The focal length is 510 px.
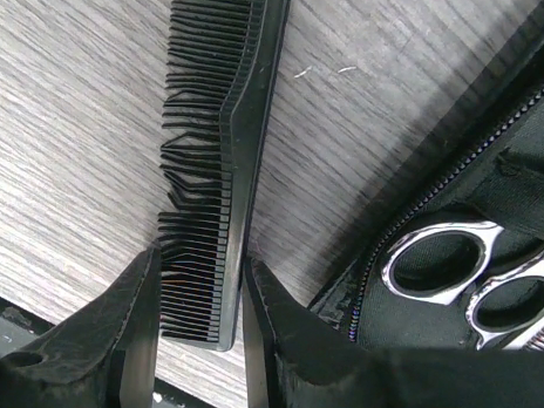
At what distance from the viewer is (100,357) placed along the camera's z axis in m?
0.073

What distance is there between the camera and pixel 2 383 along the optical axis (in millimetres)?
39

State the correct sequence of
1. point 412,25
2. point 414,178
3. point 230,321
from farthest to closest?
point 230,321 > point 414,178 > point 412,25

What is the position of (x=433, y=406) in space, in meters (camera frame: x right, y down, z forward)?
(0.010, 0.013, 0.033)

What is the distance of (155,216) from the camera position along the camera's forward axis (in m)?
0.138

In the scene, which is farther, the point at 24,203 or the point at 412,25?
the point at 24,203

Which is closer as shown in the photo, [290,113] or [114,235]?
[290,113]

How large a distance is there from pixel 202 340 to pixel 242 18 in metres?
0.100

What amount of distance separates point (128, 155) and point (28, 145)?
2.6 cm

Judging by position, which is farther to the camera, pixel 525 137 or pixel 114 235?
pixel 114 235

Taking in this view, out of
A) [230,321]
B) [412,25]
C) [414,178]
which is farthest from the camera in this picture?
[230,321]

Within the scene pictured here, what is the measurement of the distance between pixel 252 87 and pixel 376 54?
0.028 meters

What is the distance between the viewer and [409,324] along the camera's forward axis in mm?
149

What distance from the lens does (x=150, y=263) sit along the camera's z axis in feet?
0.433

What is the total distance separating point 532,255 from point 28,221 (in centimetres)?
13.5

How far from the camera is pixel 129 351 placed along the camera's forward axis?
7.8 cm

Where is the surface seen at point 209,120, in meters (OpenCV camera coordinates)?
(-0.015, -0.020, 0.119)

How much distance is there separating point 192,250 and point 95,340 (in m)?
0.062

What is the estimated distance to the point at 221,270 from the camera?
0.476 ft

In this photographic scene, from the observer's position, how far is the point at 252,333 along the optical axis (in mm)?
115

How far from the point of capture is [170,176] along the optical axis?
0.129m

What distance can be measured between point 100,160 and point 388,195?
0.075 m

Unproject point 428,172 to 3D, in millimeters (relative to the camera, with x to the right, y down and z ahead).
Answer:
(38, -8, 131)
